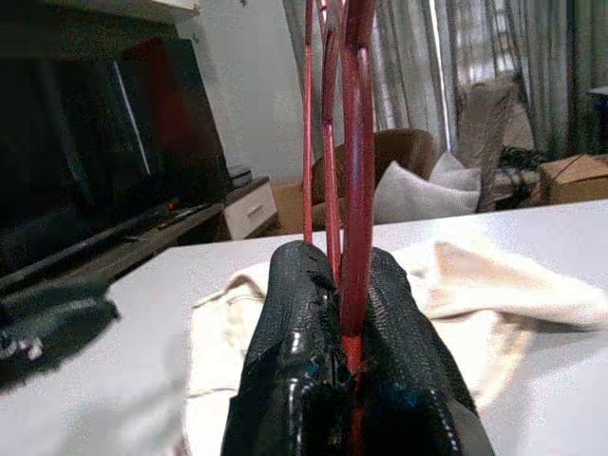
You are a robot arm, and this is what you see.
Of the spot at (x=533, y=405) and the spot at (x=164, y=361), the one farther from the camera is the spot at (x=164, y=361).
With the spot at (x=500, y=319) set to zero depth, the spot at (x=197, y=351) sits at seven centimetres.
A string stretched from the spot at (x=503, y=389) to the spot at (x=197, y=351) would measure twenty-eight centimetres.
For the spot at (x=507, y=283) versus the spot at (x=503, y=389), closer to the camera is the spot at (x=503, y=389).
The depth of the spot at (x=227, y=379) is thirty-five centimetres.
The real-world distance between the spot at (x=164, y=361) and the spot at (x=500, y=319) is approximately thirty-six centimetres.
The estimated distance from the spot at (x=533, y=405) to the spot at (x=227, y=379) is twenty-four centimetres.
